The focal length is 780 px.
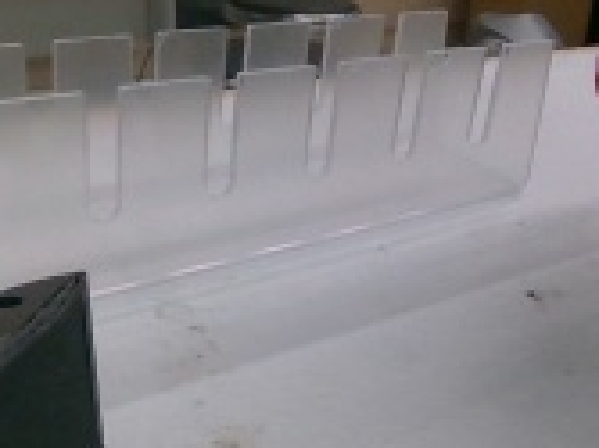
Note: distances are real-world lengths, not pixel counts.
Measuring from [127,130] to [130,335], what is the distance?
0.061 m

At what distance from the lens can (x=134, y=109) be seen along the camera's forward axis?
23.4cm

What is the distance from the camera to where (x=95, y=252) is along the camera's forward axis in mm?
246

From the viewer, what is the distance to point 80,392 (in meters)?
0.095

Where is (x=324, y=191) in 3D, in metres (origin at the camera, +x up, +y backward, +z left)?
(0.011, -0.287, -0.009)

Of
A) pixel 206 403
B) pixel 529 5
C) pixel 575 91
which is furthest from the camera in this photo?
pixel 529 5

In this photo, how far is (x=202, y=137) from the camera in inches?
9.85

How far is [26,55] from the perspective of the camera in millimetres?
276

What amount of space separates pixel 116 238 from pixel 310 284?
0.217 feet

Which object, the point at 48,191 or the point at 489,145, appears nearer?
the point at 48,191

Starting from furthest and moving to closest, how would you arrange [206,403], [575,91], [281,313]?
[575,91], [281,313], [206,403]

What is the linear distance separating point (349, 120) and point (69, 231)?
105 millimetres

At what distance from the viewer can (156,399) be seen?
0.209m

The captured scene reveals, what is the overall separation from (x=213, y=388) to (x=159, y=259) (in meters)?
0.061

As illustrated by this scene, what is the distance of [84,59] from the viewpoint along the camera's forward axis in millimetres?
283

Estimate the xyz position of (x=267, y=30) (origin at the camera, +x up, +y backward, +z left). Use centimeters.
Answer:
(7.7, -31.9, 1.3)

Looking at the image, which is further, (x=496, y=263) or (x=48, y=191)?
(x=496, y=263)

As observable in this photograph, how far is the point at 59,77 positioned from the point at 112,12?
5.832ft

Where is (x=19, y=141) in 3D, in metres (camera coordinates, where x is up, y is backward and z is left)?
(0.022, -0.219, 0.077)

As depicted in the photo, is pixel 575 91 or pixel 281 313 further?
pixel 575 91

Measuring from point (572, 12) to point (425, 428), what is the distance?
3.125 meters

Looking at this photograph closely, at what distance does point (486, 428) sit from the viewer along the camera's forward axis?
202mm

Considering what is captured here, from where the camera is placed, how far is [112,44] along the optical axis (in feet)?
0.948
